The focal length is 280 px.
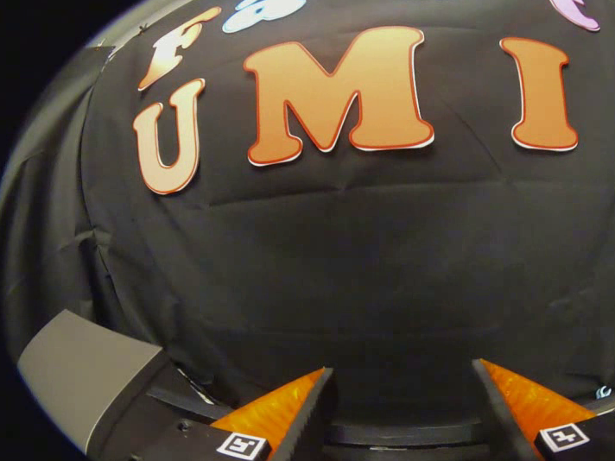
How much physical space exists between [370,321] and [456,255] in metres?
0.280

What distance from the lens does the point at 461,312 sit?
560mm

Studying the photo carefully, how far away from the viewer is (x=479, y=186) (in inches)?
18.75

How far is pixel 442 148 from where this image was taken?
0.480m

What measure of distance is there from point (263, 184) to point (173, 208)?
317mm

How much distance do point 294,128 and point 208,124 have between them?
241 millimetres

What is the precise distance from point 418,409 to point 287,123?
1045 mm

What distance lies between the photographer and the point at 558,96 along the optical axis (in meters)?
0.350

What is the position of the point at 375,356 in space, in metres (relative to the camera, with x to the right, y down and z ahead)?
(0.164, 0.389, 0.666)

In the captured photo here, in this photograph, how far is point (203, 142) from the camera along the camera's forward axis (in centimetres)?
63.6

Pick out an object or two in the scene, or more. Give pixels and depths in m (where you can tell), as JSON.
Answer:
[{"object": "machine", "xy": [402, 437]}, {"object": "cloth wall", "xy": [402, 268], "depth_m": 0.574}, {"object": "grey flat panel", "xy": [78, 369]}]

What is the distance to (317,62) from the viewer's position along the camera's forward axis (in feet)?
1.642

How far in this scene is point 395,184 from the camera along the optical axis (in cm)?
53.0

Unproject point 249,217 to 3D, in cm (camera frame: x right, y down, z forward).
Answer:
(-14.0, -3.7, 65.0)

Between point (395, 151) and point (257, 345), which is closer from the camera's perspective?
point (395, 151)

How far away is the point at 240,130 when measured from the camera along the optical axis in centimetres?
59.6

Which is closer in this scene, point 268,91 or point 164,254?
point 268,91
